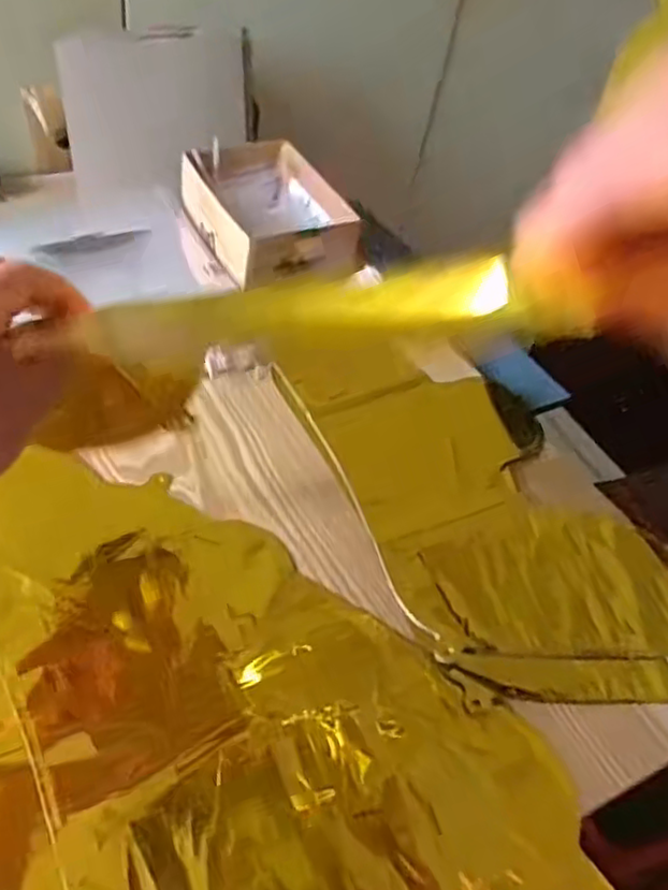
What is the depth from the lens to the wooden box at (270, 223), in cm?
72.8
